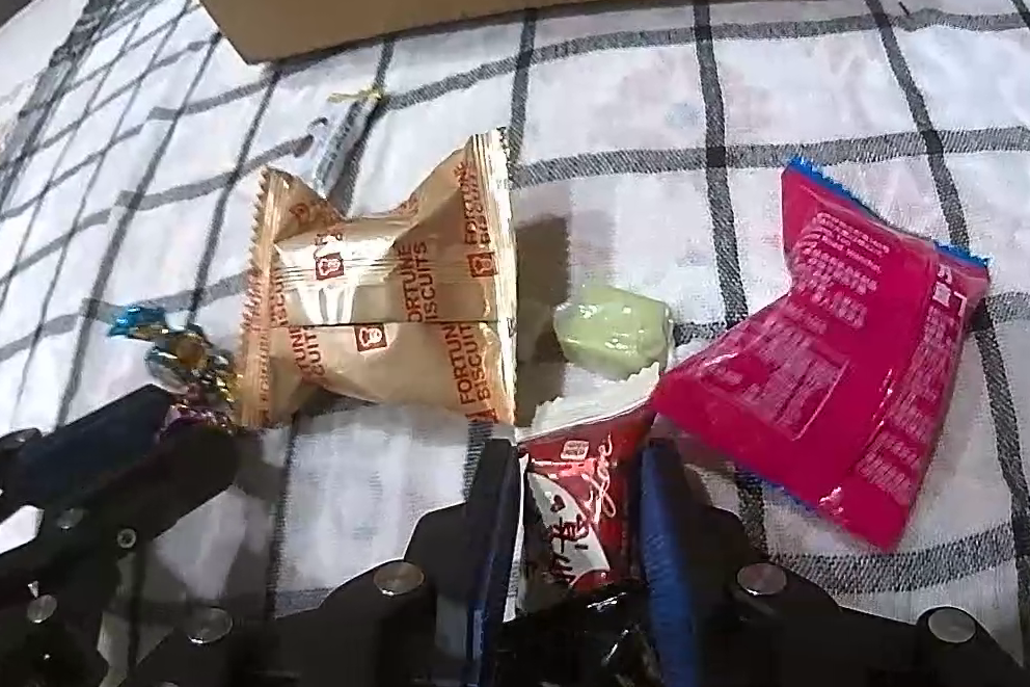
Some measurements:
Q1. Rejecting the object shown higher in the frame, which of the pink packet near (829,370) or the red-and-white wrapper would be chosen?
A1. the red-and-white wrapper

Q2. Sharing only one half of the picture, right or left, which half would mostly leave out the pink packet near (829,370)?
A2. left

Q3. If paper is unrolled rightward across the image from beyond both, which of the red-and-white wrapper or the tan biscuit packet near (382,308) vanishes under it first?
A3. the tan biscuit packet

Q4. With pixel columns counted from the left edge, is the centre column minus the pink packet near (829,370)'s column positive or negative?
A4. negative

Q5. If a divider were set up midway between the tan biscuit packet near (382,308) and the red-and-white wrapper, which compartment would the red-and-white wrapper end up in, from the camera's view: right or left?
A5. right

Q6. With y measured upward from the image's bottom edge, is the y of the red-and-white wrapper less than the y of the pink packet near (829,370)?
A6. yes

